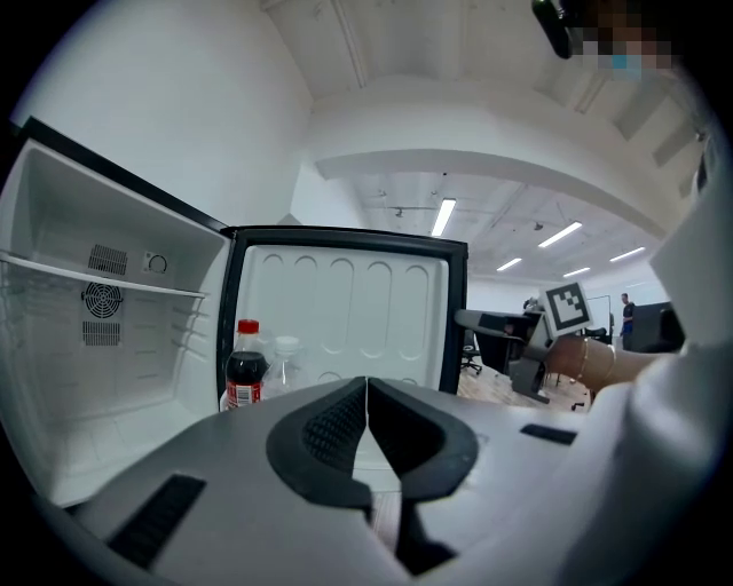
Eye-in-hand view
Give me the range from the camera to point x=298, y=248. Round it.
27 centimetres

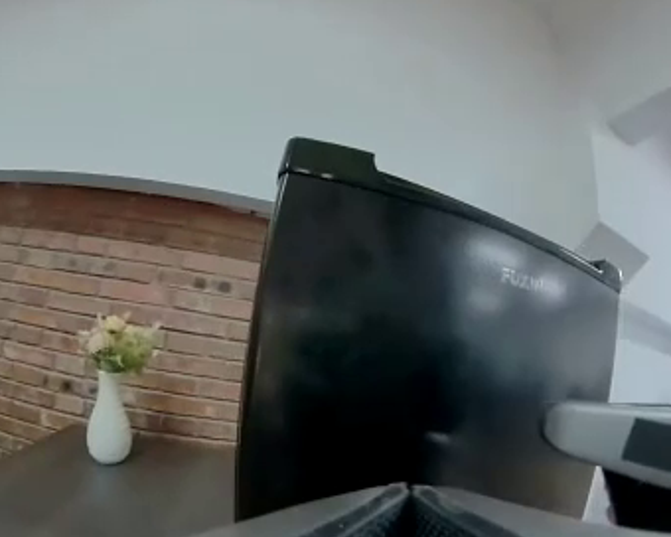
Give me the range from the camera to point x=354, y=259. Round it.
21 centimetres

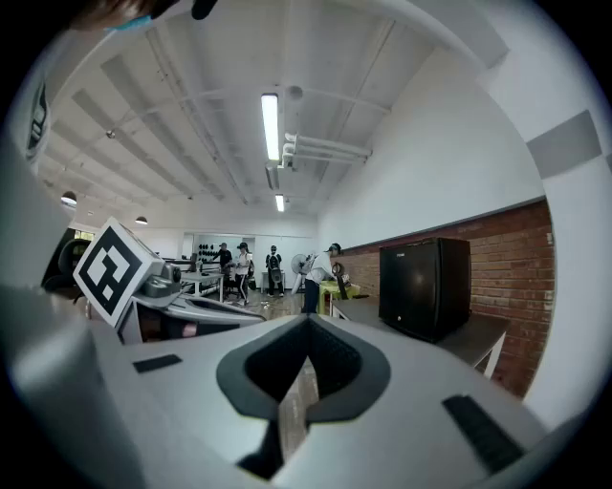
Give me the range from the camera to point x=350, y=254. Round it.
310 centimetres

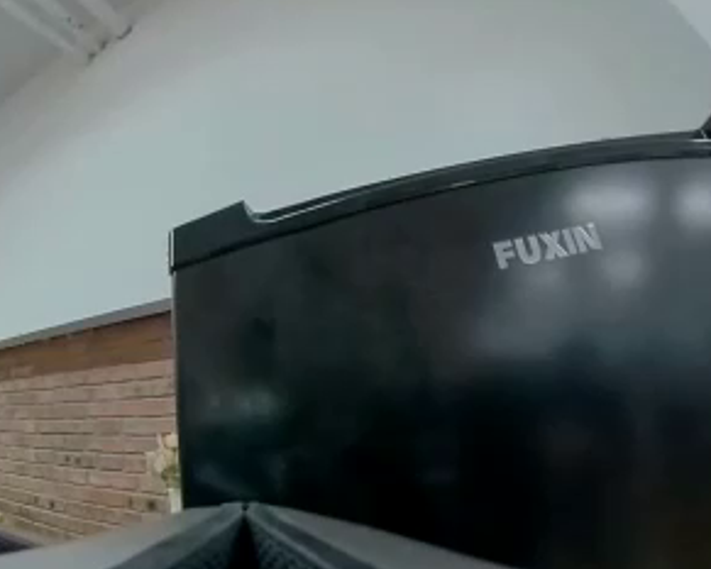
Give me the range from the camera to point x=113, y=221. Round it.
104 centimetres

